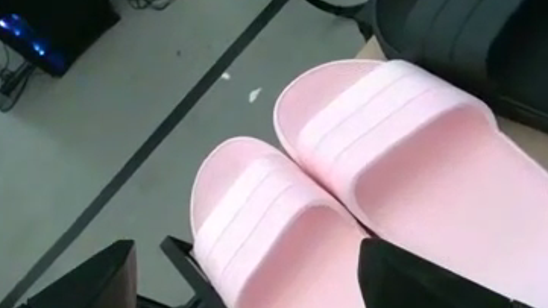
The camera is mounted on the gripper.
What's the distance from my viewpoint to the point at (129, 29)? Depth: 2.282 m.
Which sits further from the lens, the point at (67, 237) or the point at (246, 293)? The point at (67, 237) is further away.
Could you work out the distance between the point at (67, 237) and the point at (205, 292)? ~1.744 m
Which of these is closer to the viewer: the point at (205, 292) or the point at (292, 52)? Going with the point at (205, 292).
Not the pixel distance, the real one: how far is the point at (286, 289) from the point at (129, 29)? I'd say 2.208 m.
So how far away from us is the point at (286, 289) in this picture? That's 0.299 m.
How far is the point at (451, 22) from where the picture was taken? About 0.318 m from the camera.
